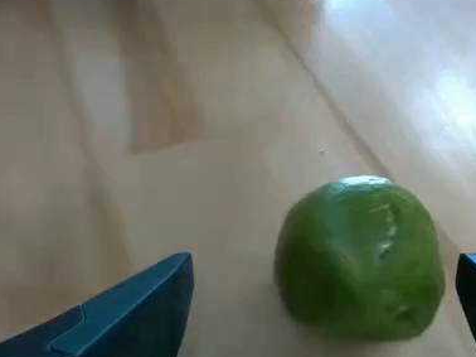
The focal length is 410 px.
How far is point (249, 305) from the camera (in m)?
0.129
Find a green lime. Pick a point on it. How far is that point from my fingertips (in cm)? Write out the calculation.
Where the fingertips would meet: at (336, 279), depth: about 10.9 cm
Green lime: at (358, 260), depth: about 10.0 cm
Forward = object depth - fingertip depth = 10.0 - 10.9 = -0.9 cm
Right of the fingertips: about 0.4 cm
Down from the fingertips: about -0.6 cm
Distance = sqrt(forward^2 + right^2 + down^2) = sqrt((-0.9)^2 + 0.4^2 + (-0.6)^2) = 1.2 cm
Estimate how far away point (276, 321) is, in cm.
12.8
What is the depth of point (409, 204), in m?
0.111
